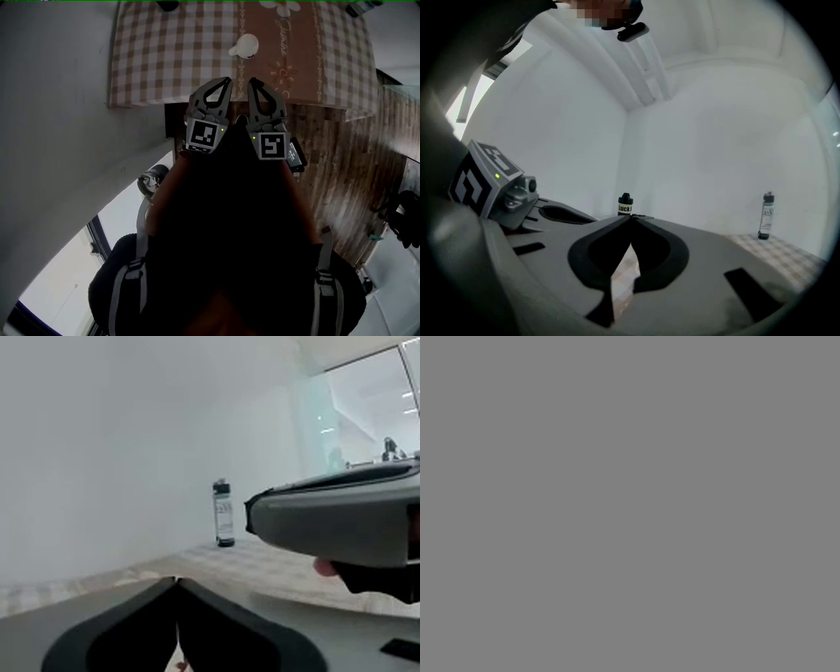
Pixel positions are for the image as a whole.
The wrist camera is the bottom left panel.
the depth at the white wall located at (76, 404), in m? ~0.575 metres
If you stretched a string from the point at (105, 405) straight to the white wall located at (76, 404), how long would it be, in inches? ~3.8 inches
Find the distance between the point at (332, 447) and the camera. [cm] ~217.0 centimetres
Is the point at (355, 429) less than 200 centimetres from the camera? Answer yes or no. No
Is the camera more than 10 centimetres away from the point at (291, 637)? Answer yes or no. No
